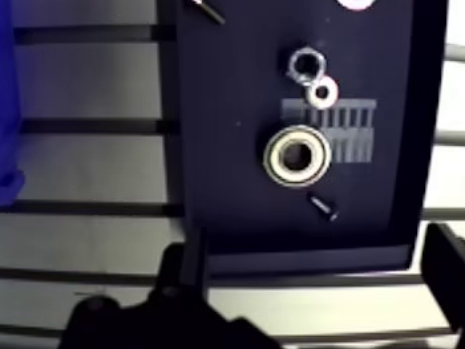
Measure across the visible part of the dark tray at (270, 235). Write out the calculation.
True size ~ 12.9 cm
Edges: (181, 102), (437, 102)
Size in pixels = 437 - 181 = 256 px
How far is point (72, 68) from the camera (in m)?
0.249
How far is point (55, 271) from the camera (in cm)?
31.0
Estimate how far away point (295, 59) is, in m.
0.235
